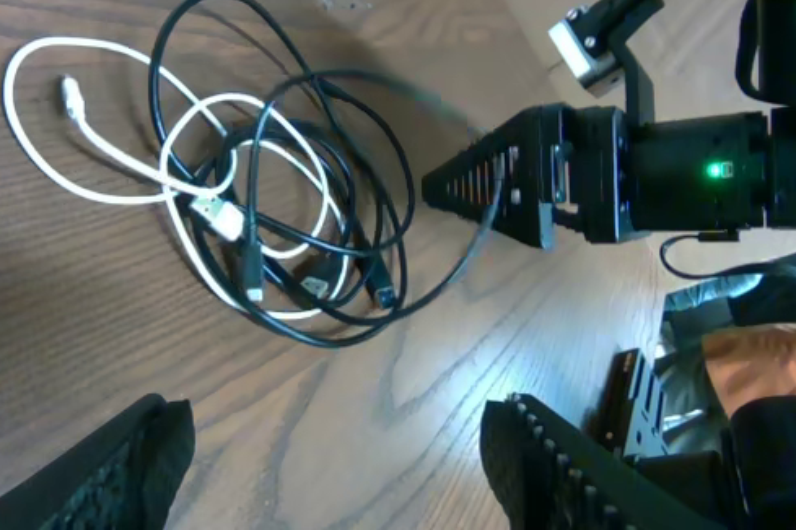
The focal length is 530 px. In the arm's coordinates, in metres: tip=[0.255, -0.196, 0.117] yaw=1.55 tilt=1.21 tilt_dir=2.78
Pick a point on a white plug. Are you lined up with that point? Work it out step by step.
White plug: at (70, 88)
Where the gripper would land if lowered vertically: (75, 505)
Error right in the picture ≈ -0.052 m
Error up in the picture ≈ 0.155 m
Picture right, in the arm's axes = (cos(yaw), sin(yaw)) = (cos(1.55), sin(1.55)) = (0.021, 1.000)
Picture up, in the arm's axes = (-sin(yaw), cos(yaw)) = (-1.000, 0.021)
Move = error right × picture right + error up × picture up = -0.052 × (0.021, 1.000) + 0.155 × (-1.000, 0.021) = (-0.156, -0.049) m
Target = tip + move = (0.255, -0.196) + (-0.156, -0.049) = (0.099, -0.245) m
Length of the move = √((-0.156)² + (-0.049)²) = 0.164 m
Lined up (within 0.02 m)? 0.164 ≥ 0.02, so no
